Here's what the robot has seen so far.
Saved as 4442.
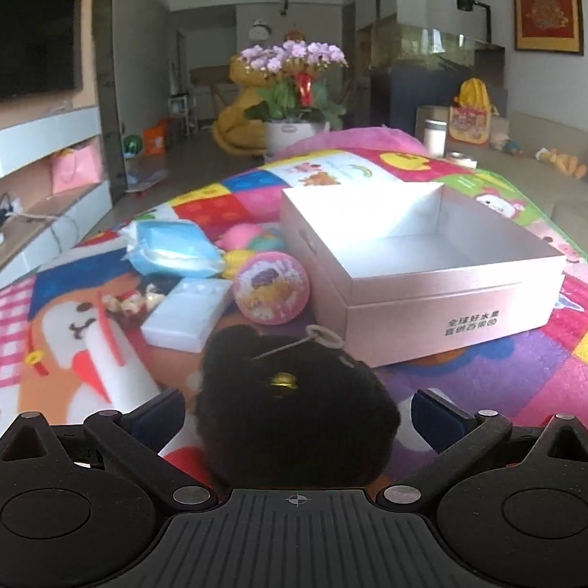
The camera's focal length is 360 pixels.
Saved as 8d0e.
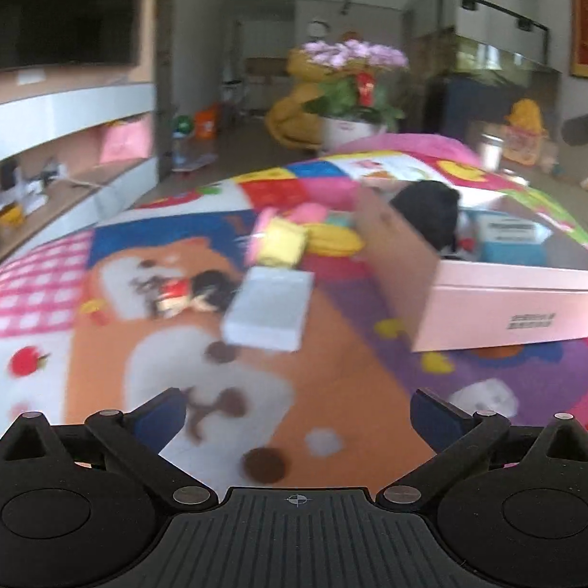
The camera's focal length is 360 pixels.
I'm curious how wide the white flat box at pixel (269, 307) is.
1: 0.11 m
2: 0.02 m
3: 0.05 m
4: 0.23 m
3: 0.05 m
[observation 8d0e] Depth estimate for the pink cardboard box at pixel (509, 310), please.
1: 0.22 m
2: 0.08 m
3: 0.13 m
1: 0.22 m
